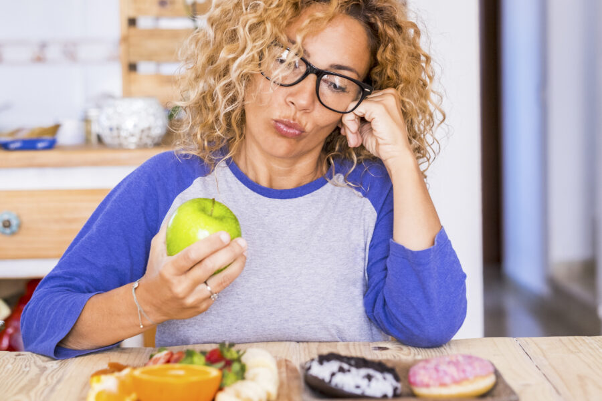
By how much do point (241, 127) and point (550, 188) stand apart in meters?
2.68

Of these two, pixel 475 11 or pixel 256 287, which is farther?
pixel 475 11

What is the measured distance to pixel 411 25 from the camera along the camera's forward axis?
127cm

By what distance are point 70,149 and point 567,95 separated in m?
2.56

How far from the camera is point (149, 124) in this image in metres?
1.96

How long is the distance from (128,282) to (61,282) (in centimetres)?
12

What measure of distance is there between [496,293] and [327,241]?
329cm

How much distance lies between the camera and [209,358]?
2.40 ft

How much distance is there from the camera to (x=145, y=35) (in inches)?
92.5

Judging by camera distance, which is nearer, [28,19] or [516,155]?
[28,19]

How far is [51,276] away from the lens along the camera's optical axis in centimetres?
104

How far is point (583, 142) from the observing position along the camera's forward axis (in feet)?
11.0

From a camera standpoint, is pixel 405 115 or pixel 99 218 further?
pixel 405 115

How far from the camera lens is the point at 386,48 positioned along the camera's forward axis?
1.24m

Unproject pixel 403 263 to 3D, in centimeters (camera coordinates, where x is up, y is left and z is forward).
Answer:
(-11, -18, 109)

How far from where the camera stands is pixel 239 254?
87 centimetres

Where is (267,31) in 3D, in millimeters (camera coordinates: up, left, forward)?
(297, 59, 1116)

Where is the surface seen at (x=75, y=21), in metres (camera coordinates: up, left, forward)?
(0.69, 0.87, 2.45)

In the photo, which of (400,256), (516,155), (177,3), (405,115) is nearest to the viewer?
(400,256)

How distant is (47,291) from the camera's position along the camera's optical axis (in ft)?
3.34

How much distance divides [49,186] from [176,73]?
2.45 feet

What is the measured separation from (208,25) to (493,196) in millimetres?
4160

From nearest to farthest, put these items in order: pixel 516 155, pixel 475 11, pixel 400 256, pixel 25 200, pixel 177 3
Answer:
pixel 400 256 → pixel 475 11 → pixel 25 200 → pixel 177 3 → pixel 516 155
